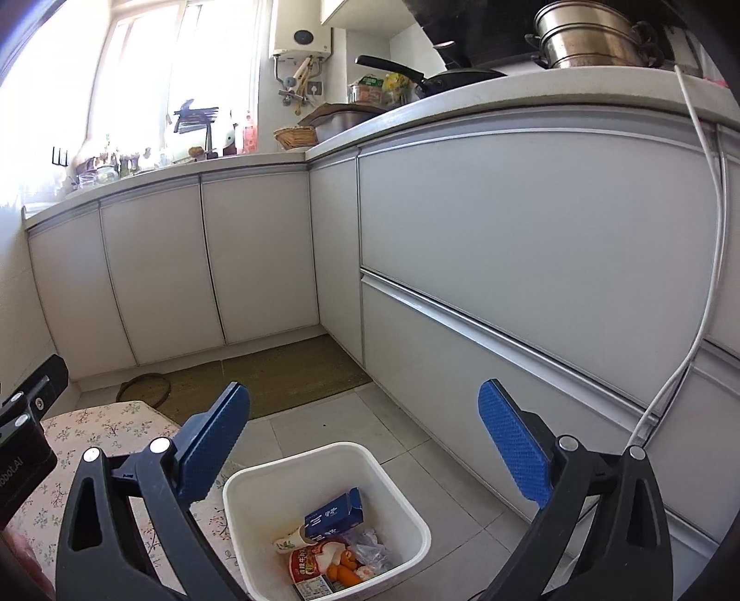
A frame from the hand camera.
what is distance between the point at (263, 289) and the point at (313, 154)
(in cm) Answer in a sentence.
Between the point at (263, 289) and the point at (313, 154), the distance is 52.3 cm.
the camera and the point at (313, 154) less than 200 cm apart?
yes
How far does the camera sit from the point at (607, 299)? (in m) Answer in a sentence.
Looking through the camera, the point at (607, 299) is about 0.236 m away.
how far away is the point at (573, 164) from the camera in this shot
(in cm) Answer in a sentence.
The range from the camera to the point at (573, 164) is 23.2 cm.
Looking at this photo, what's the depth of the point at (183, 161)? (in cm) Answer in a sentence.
The point at (183, 161) appears at a camera distance of 99.2 cm.
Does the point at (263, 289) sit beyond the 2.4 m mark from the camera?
no
